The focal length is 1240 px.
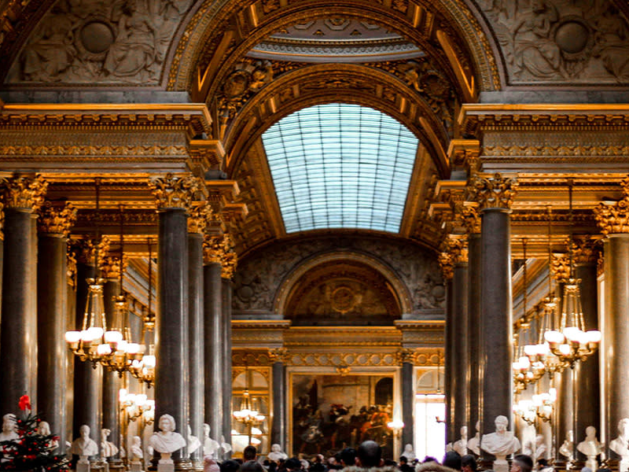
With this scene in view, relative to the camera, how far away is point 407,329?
176 ft

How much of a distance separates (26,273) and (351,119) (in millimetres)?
20645

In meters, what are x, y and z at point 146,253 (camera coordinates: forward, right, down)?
(34.96, -4.72, 0.50)

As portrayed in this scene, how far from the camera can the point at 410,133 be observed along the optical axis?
41.7 metres

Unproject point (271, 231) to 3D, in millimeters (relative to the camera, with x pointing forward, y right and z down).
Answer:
(53150, -1836, -185)

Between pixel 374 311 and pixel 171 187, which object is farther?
pixel 374 311

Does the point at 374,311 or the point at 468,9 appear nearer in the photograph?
the point at 468,9

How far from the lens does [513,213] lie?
31.0 m

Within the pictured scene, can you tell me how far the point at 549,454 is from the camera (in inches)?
1577

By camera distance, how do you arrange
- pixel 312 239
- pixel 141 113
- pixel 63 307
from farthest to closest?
pixel 312 239 > pixel 63 307 > pixel 141 113

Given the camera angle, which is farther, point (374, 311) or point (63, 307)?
point (374, 311)

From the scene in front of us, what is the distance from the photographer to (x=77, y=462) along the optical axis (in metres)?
28.0

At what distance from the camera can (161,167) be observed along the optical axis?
22.7 meters

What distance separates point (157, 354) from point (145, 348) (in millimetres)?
12910

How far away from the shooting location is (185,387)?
23.1 meters

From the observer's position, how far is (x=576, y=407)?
30.2m

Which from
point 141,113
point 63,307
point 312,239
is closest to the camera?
point 141,113

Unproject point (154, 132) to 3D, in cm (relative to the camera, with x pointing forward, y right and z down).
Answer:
(2271, -292, -189)

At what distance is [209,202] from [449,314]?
8841 mm

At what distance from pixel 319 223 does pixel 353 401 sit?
857 cm

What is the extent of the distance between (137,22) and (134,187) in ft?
16.2

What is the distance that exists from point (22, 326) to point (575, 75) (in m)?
11.2

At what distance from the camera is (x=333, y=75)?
32841 mm
